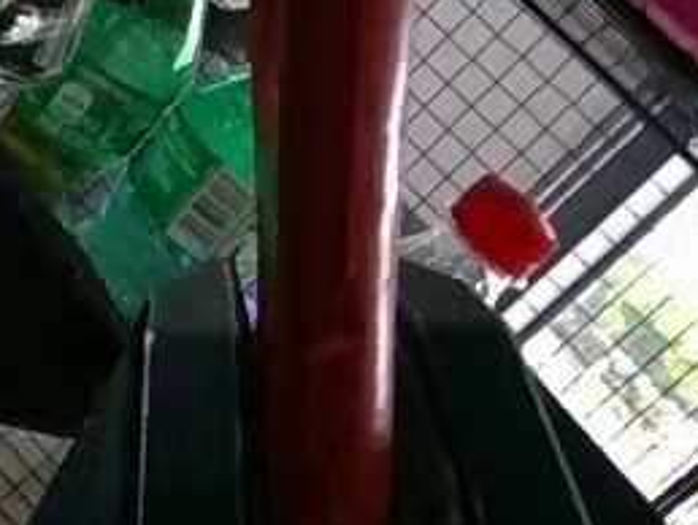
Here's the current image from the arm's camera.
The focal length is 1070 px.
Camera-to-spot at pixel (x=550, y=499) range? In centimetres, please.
approximately 6.7 cm
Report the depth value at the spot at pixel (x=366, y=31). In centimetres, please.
approximately 5.9 cm
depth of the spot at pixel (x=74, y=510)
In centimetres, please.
approximately 6.4 cm
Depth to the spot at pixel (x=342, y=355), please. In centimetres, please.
approximately 6.2 cm
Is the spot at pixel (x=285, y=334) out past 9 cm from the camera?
no
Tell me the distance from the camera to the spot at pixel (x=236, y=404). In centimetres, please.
approximately 7.0 cm
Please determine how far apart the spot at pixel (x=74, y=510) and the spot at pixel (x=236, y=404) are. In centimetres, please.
approximately 1.3 cm
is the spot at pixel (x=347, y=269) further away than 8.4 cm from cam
no
